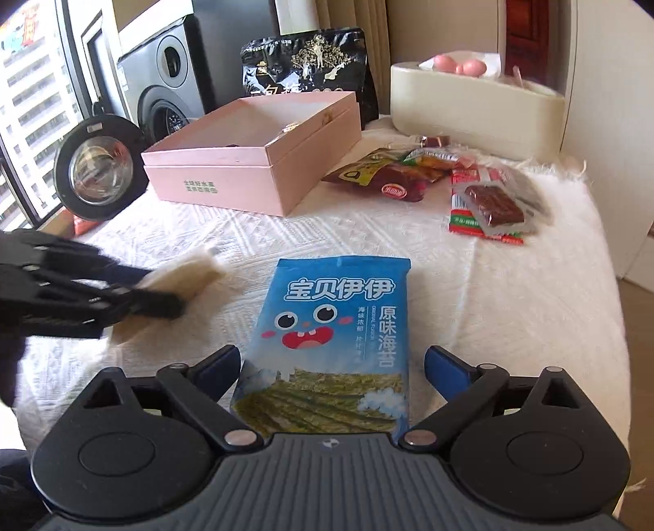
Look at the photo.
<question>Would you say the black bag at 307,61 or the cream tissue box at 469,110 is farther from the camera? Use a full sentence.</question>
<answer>From the camera's viewpoint, the farther of the black bag at 307,61 and the cream tissue box at 469,110 is the black bag.</answer>
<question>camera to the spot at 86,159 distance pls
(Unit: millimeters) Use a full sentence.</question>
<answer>The range from the camera to the spot at 86,159 is 919 mm.</answer>
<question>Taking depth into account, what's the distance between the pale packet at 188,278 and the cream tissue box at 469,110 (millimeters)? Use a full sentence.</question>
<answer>A string stretched from the pale packet at 188,278 to the cream tissue box at 469,110 would measure 352 mm.</answer>
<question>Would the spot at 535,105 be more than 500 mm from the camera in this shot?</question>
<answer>Nope.</answer>
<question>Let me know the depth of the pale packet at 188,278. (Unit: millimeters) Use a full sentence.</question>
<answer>The depth of the pale packet at 188,278 is 205 mm.</answer>
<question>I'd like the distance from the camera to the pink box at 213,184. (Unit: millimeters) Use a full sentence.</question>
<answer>Relative to the camera, the pink box at 213,184 sits at a depth of 271 mm.</answer>
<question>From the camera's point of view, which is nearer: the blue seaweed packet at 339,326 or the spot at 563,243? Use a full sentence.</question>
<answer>The blue seaweed packet at 339,326 and the spot at 563,243 differ in depth, and the closer of them is the blue seaweed packet at 339,326.</answer>
